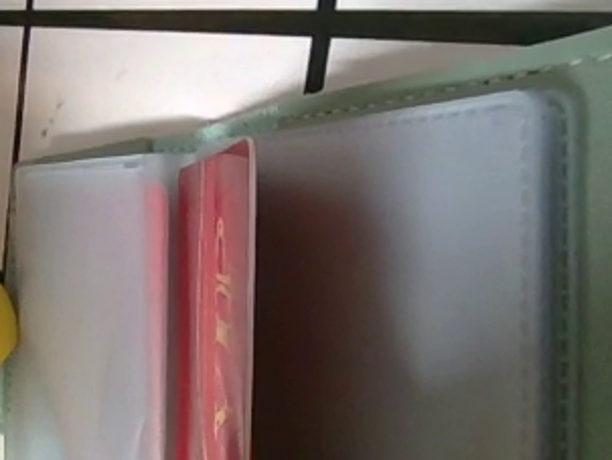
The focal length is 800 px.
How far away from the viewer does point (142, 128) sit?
0.153 metres

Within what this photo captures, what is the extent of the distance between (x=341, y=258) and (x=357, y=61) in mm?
30

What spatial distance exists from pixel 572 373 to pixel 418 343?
0.69 inches

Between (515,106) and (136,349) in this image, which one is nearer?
(515,106)

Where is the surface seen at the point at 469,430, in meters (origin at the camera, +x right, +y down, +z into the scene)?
(0.017, 0.022, 0.088)

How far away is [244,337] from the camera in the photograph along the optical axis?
87 millimetres

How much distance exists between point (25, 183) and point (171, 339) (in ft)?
0.217

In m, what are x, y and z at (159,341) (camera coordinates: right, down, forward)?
(-0.024, 0.018, 0.130)

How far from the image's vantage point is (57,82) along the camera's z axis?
0.581ft

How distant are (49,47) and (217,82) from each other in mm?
64

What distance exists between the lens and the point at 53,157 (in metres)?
0.174

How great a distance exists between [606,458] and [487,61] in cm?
4.6

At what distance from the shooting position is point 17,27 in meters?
0.192

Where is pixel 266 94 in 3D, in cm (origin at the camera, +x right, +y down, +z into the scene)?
(-0.6, -2.2, 12.8)

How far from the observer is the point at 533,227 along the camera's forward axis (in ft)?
0.271

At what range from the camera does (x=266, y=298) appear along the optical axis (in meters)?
0.114

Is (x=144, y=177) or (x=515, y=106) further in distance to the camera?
(x=144, y=177)

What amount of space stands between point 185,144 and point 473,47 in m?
0.059

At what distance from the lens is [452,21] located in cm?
10.4

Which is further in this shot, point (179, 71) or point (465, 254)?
point (179, 71)

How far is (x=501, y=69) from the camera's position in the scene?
94mm
